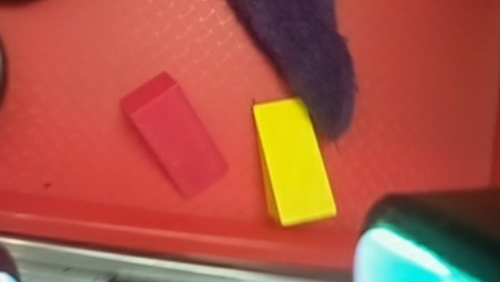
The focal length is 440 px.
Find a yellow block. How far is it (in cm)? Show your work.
Location: (299, 192)
Opposite edges: (281, 101), (305, 222)
Span in the image = √((305 - 281)² + (222 - 101)²) = 123 px
True span ≈ 6.6 cm
Depth = focal length · true span / span in the image = 440 · 6.6 / 123 = 23.6 cm
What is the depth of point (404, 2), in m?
0.26
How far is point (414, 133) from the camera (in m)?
0.26
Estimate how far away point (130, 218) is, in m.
0.23
